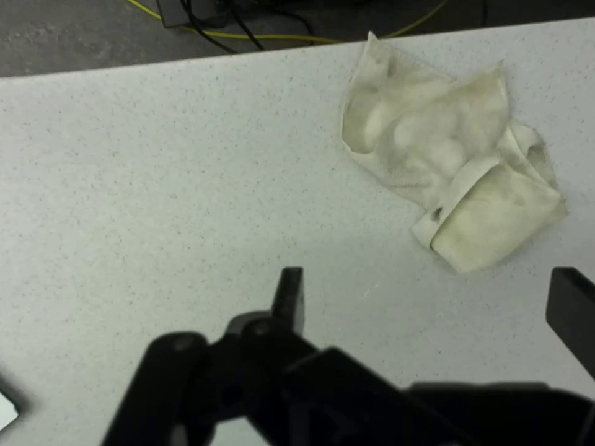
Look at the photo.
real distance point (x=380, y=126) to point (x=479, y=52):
0.12 m
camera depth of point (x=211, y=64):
0.42 m
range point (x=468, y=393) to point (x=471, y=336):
0.44 m
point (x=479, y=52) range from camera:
0.42 m
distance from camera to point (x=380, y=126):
0.43 m
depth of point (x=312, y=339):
0.49 m
